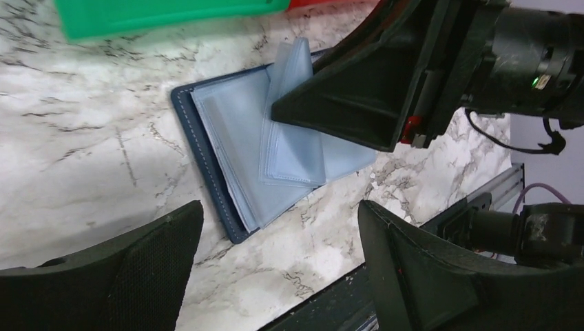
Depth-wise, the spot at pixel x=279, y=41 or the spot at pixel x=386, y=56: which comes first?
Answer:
Comparing the spot at pixel x=279, y=41 and the spot at pixel x=386, y=56, the smaller distance from the camera belongs to the spot at pixel x=386, y=56.
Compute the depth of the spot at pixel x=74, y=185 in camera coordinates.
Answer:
The spot at pixel x=74, y=185 has a depth from the camera of 14 centimetres.
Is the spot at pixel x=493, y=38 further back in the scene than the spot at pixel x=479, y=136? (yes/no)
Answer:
No.
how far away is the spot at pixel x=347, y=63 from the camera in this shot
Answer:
The z-distance from the camera to the spot at pixel x=347, y=63 is 16 centimetres.
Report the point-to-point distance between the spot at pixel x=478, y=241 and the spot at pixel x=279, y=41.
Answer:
The distance of the spot at pixel x=478, y=241 from the spot at pixel x=279, y=41 is about 41 centimetres.
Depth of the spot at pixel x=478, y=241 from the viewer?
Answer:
The distance from the camera to the spot at pixel x=478, y=241 comes out to 44 centimetres.
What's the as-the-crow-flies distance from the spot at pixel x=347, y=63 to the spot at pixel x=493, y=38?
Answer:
Going straight from the spot at pixel x=347, y=63 to the spot at pixel x=493, y=38 covers 7 centimetres.
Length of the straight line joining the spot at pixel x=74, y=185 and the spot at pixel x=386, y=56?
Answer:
The real-world distance between the spot at pixel x=74, y=185 and the spot at pixel x=386, y=56 is approximately 17 centimetres.
